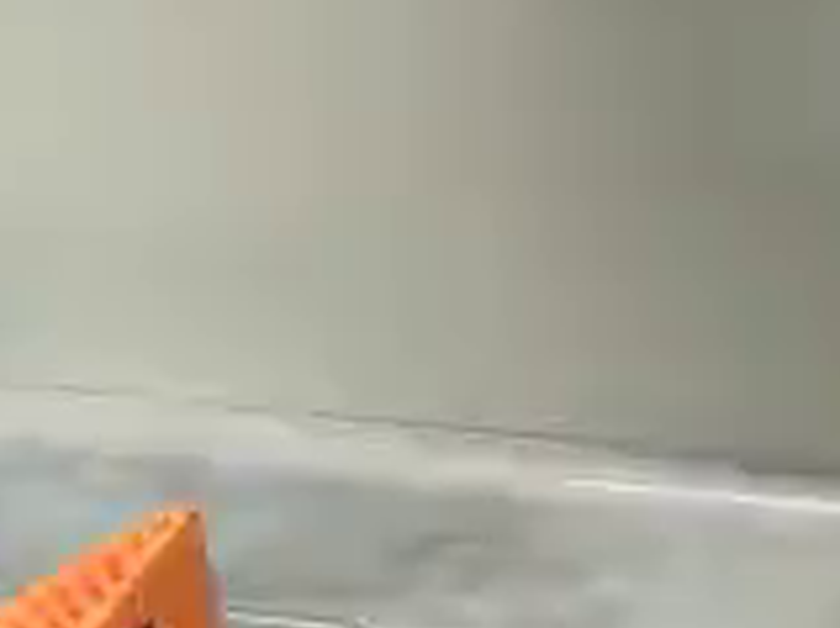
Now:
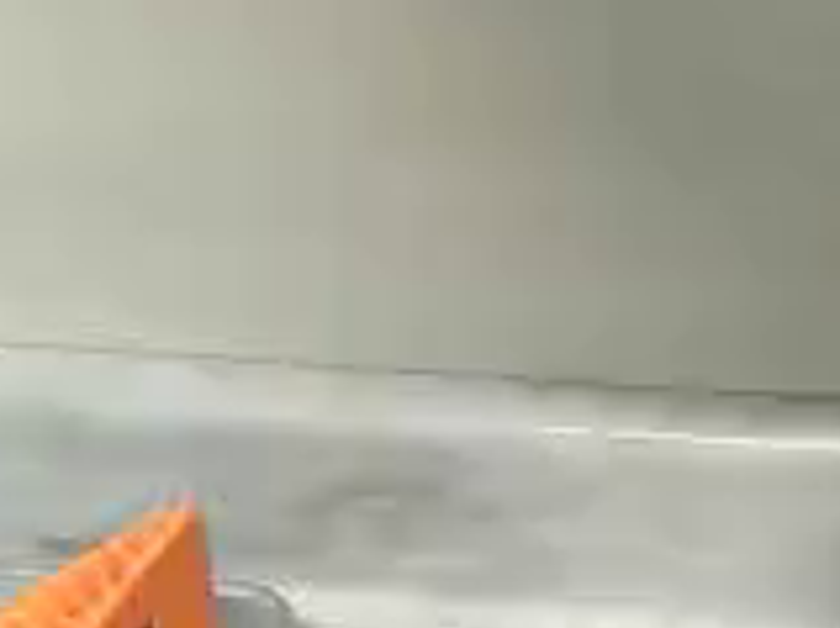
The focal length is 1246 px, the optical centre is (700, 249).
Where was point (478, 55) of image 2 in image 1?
[579, 152]
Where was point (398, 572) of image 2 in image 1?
[481, 618]
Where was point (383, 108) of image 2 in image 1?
[492, 195]
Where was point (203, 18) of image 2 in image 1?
[343, 113]
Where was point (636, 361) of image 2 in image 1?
[701, 430]
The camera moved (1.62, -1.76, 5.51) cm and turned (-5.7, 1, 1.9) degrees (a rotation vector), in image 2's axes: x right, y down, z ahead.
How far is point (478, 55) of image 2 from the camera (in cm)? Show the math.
In image 1: (579, 152)
Lens distortion: small
Corrected for the turn = (579, 152) rotated by (5.7, -1, -1.9) degrees = (550, 30)
Disparity in x = 550 − 478 = 72 px
Pixels from centre = 550 − 700 = -150 px
Depth = (focal length × move right − pixels from centre × move ahead) ÷ disparity = (1246 × 1.62 − (-150) × 5.51) ÷ 72 = (2018.52 − (-826.5)) ÷ 72 = 2845.02 ÷ 72 = 39.5 cm
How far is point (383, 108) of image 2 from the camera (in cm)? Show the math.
In image 1: (492, 195)
Lens distortion: small
Corrected for the turn = (492, 195) rotated by (5.7, -1, -1.9) degrees = (464, 77)
Disparity in x = 464 − 383 = 81 px
Pixels from centre = 464 − 700 = -236 px
Depth = (focal length × move right − pixels from centre × move ahead) ÷ disparity = (1246 × 1.62 − (-236) × 5.51) ÷ 81 = (2018.52 − (-1300.36)) ÷ 81 = 3318.88 ÷ 81 = 41.0 cm
